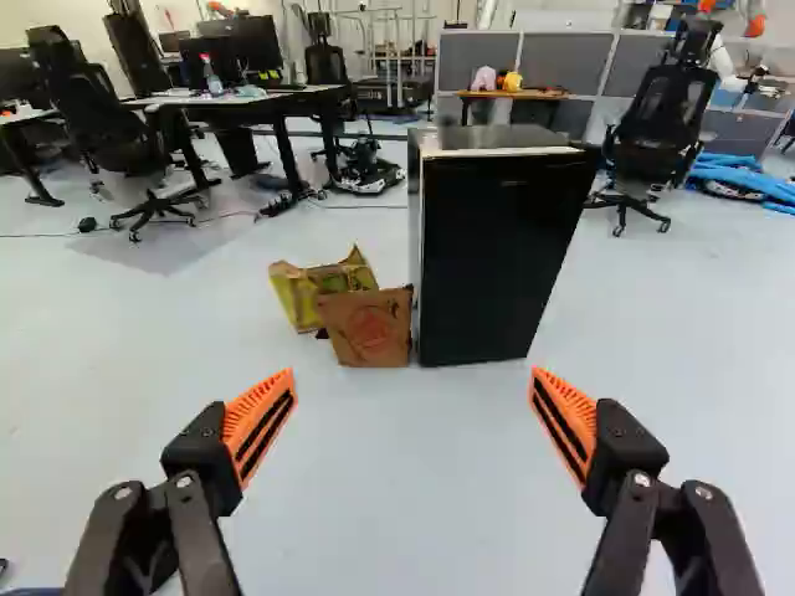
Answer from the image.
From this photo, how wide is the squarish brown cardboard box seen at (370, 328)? Approx. 1.0 feet
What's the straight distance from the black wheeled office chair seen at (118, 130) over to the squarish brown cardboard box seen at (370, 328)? Approx. 7.0 feet
